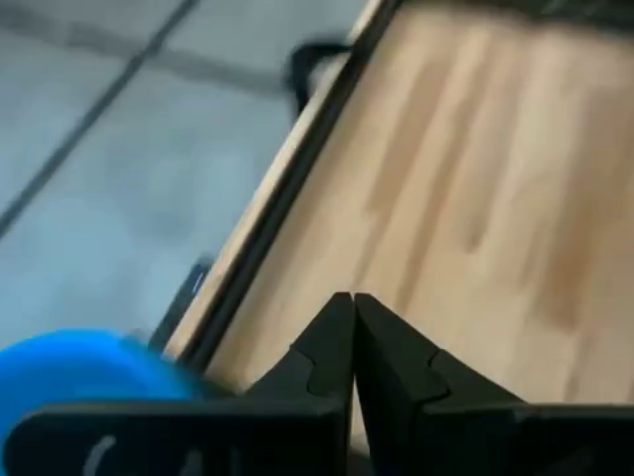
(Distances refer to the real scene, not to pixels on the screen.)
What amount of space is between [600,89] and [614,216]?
14.9 centimetres

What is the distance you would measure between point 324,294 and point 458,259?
124 millimetres

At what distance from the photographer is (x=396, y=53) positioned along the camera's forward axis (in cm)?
49.0

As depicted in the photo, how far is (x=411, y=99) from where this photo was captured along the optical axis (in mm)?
459

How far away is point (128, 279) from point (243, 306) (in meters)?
1.092

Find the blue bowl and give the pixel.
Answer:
(52, 389)

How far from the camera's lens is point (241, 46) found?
69.15 inches

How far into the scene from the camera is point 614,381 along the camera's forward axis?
323 mm

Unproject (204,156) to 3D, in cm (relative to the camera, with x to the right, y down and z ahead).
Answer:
(-40.1, -28.8, 152.2)

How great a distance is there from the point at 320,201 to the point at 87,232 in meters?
1.276

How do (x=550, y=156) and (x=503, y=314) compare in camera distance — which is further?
(x=550, y=156)

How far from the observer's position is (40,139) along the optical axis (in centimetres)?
164.1

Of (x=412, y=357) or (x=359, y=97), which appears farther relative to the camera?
(x=359, y=97)

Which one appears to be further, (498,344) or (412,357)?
(498,344)

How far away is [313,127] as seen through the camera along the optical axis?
44.7 centimetres

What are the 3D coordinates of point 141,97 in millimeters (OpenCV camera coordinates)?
(-687, -552, 1680)

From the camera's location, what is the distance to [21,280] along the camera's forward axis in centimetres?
139.0

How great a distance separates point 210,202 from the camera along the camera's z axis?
56.33 inches
